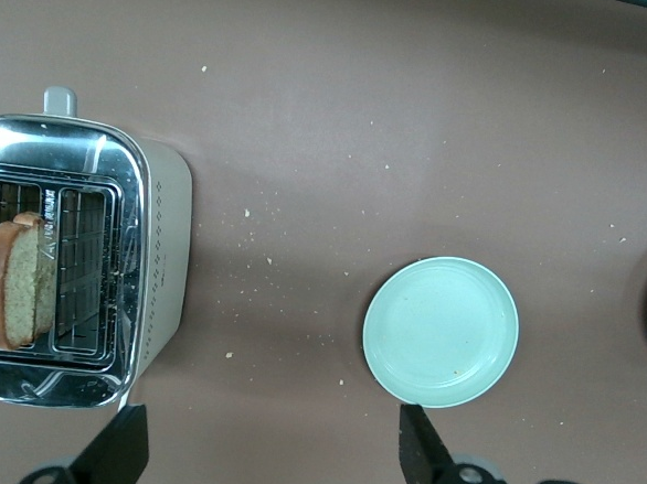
Determine the vertical component, in the gripper camera image, of the toaster seen at x=110, y=192's offset from the gripper's pointing line. Give it in inches. Positive means up.
Answer: 3.7
Under 18 in from my fingertips to the bread seen at x=14, y=301?
Answer: yes
How far must the fingertips go to be at the blue plate seen at x=442, y=321? Give it in inches.
Answer: 17.0
